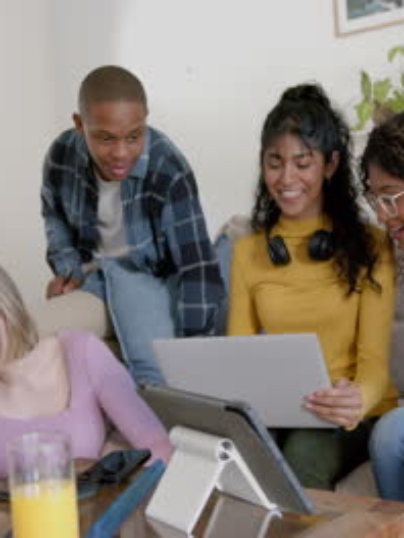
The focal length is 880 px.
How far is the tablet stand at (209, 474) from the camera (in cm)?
113.9
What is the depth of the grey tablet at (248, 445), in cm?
109.1
